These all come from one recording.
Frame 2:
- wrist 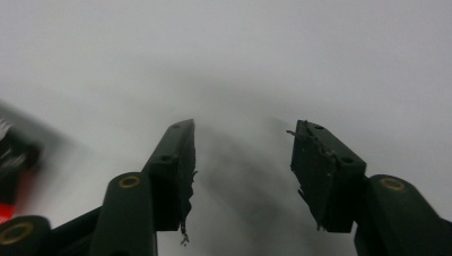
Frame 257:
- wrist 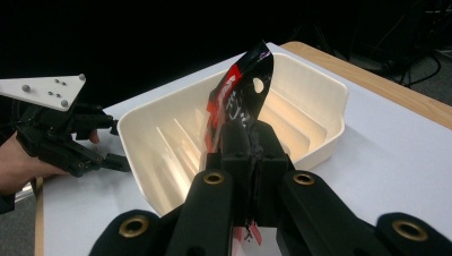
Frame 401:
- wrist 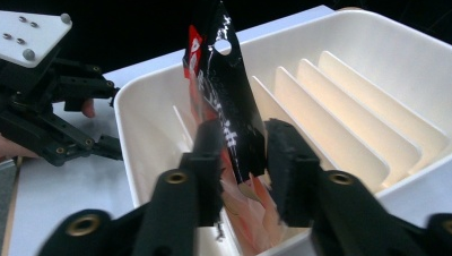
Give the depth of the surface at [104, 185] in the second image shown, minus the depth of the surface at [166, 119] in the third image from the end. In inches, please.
7.6in
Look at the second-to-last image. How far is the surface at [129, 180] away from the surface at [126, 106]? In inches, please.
6.9in
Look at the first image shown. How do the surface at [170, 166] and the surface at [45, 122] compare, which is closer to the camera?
the surface at [170, 166]
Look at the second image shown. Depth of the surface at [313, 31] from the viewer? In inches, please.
53.3in
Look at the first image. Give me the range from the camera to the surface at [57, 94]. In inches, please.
5.3in
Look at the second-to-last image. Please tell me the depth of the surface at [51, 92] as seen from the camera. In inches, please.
10.0in
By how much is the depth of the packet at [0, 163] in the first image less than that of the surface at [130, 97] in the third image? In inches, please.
2.9in
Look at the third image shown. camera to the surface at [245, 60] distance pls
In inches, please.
8.4in
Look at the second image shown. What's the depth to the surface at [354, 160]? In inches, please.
12.0in
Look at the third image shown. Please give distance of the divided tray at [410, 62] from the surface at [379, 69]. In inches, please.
1.0in
